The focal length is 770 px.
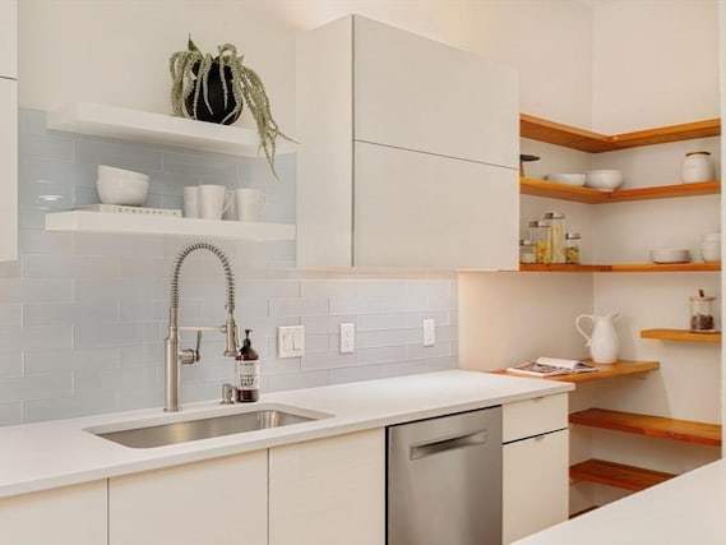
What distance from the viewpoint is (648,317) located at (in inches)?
162

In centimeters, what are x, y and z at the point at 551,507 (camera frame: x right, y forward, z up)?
(74, 302, -92)

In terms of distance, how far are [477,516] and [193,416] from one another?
104cm

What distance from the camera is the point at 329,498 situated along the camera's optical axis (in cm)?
220

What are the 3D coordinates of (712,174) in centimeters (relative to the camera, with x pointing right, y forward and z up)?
(172, 379, 48)

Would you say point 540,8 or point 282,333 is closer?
point 282,333

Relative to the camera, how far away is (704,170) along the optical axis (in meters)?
3.74

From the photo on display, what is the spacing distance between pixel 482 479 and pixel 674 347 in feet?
6.05

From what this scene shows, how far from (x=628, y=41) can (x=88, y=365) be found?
3.35 m

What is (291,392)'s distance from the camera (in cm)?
281

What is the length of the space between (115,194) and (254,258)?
2.10 feet

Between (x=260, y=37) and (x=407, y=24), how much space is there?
792 mm

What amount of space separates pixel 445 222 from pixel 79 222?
4.62ft

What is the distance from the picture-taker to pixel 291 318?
113 inches

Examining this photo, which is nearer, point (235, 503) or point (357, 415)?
point (235, 503)

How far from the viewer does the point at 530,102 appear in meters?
3.93

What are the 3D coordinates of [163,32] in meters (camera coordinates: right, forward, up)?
(-0.65, 2.52, 0.78)

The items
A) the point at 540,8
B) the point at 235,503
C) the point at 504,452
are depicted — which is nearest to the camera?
the point at 235,503

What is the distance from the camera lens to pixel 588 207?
4.31m

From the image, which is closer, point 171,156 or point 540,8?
point 171,156

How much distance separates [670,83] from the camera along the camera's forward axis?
4069mm

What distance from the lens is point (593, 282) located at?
4.35 meters

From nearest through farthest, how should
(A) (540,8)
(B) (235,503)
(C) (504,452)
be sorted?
(B) (235,503) → (C) (504,452) → (A) (540,8)
